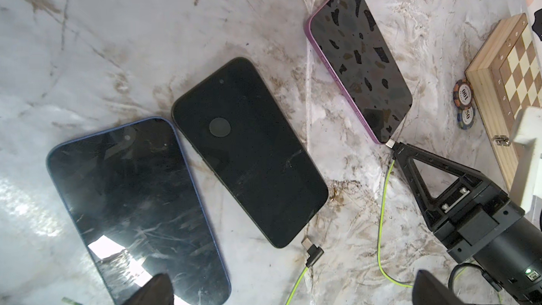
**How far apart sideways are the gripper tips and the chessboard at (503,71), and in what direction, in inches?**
right by 11.0 in

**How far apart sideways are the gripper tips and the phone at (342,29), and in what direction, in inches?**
right by 1.8 in

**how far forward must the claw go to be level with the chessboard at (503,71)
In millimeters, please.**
283 mm

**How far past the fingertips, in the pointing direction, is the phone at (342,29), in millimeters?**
193 mm

